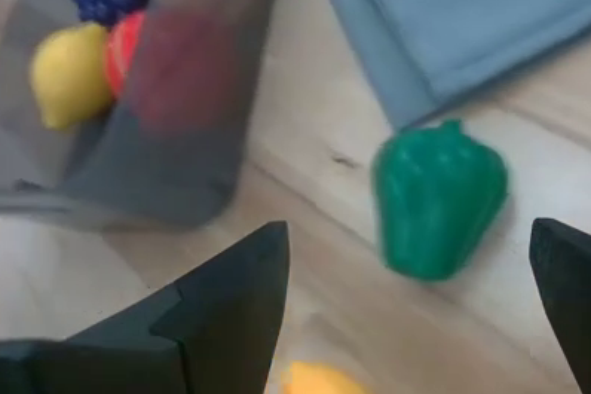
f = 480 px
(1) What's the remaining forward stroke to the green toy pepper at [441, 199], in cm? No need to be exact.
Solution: roughly 5 cm
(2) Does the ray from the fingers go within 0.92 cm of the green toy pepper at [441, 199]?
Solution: no
